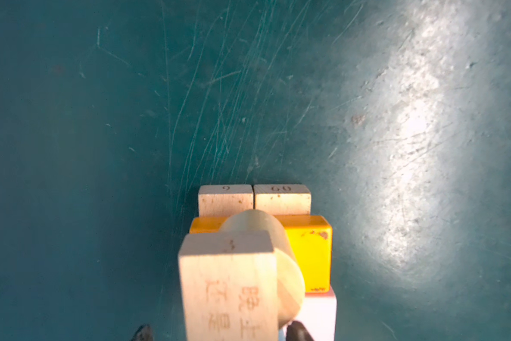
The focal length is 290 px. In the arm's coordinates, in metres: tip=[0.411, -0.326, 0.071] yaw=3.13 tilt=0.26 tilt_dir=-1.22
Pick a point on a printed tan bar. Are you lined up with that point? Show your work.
Printed tan bar: pixel (229, 288)
Going straight down, the gripper lands at: (216, 333)
Error right in the image: about 0.005 m
Error up in the image: about 0.023 m
Image right, in the arm's axes = (cos(yaw), sin(yaw)) = (cos(3.13), sin(3.13)) = (-1.000, 0.012)
Image up, in the arm's axes = (-sin(yaw), cos(yaw)) = (-0.012, -1.000)
Move = error right * image right + error up * image up = 0.005 * (-1.000, 0.012) + 0.023 * (-0.012, -1.000) = (-0.005, -0.023) m
New position = tip + move = (0.411, -0.326) + (-0.005, -0.023) = (0.406, -0.349) m
Distance to move = sqrt((-0.005)^2 + (-0.023)^2) = 0.024 m
Lined up (within 0.02 m)? 0.024 >= 0.02, so no
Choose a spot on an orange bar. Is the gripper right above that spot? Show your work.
Orange bar: pixel (308, 248)
Going straight down, the gripper lands at: (216, 333)
Error right in the image: about 0.035 m
Error up in the image: about 0.013 m
Image right, in the arm's axes = (cos(yaw), sin(yaw)) = (cos(3.13), sin(3.13)) = (-1.000, 0.012)
Image up, in the arm's axes = (-sin(yaw), cos(yaw)) = (-0.012, -1.000)
Move = error right * image right + error up * image up = 0.035 * (-1.000, 0.012) + 0.013 * (-0.012, -1.000) = (-0.035, -0.013) m
New position = tip + move = (0.411, -0.326) + (-0.035, -0.013) = (0.376, -0.339) m
Distance to move = sqrt((-0.035)^2 + (-0.013)^2) = 0.037 m
Lined up (within 0.02 m)? 0.037 >= 0.02, so no
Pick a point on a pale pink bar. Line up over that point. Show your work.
Pale pink bar: pixel (318, 322)
Going straight down, the gripper lands at: (216, 333)
Error right in the image: about 0.040 m
Error up in the image: about -0.017 m (measured parallel to the ground, though from here the point appears above the landing spot)
Image right, in the arm's axes = (cos(yaw), sin(yaw)) = (cos(3.13), sin(3.13)) = (-1.000, 0.012)
Image up, in the arm's axes = (-sin(yaw), cos(yaw)) = (-0.012, -1.000)
Move = error right * image right + error up * image up = 0.040 * (-1.000, 0.012) + (-0.017) * (-0.012, -1.000) = (-0.040, 0.017) m
New position = tip + move = (0.411, -0.326) + (-0.040, 0.017) = (0.371, -0.309) m
Distance to move = sqrt((-0.040)^2 + 0.017^2) = 0.043 m
Already lined up (within 0.02 m)? 0.043 >= 0.02, so no
